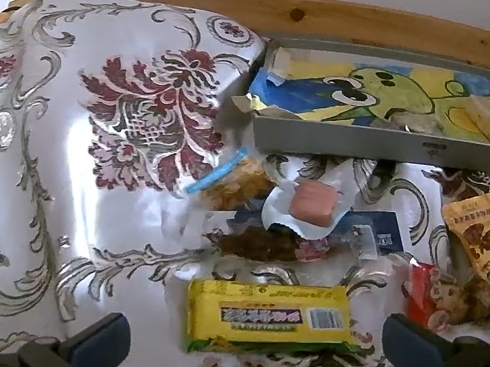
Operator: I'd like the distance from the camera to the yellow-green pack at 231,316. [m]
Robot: About 0.24m
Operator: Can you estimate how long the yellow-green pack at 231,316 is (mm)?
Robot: About 107mm
